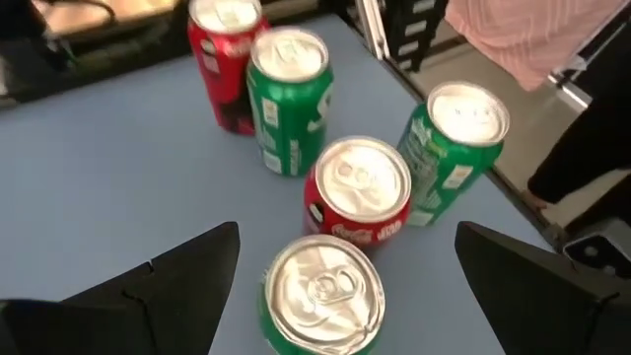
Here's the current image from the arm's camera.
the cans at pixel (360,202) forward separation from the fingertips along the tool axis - 6cm.
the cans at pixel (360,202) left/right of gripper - Right.
